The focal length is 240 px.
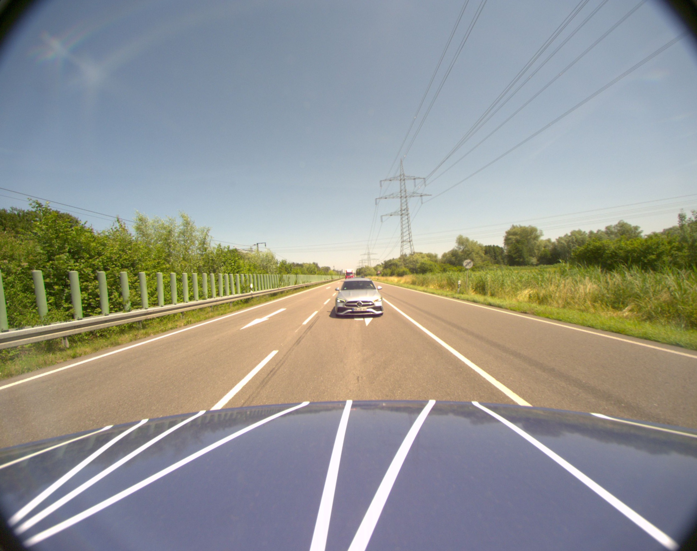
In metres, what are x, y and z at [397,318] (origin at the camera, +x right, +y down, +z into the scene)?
(1.79, 1.52, 9.30)

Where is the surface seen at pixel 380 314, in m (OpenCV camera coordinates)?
(1.17, 1.37, 9.34)

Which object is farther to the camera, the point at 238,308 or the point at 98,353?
the point at 238,308

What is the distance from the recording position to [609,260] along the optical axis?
15407mm

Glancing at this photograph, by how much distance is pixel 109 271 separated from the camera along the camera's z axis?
9189mm

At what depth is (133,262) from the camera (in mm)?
10121

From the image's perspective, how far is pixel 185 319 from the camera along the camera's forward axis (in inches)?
397

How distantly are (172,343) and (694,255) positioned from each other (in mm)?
22429

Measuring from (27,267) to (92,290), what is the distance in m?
1.53

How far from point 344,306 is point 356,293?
1.35m

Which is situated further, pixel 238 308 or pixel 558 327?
pixel 238 308

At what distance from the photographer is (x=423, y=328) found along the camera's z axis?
7512 mm

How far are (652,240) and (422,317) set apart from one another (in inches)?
593

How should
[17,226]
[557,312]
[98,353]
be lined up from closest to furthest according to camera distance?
[98,353] < [557,312] < [17,226]

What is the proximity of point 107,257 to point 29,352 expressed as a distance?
549 centimetres

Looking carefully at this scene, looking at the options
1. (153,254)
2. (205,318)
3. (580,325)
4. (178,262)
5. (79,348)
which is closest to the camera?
(79,348)

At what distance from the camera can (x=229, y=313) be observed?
39.8ft

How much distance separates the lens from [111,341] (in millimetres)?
7122

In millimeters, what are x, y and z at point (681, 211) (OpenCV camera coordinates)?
(16379, -3313, 12082)

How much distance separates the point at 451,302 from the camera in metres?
13.9

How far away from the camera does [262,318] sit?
10.5 meters

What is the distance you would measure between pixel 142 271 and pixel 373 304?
10.0 metres

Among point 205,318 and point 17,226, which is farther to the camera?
point 17,226
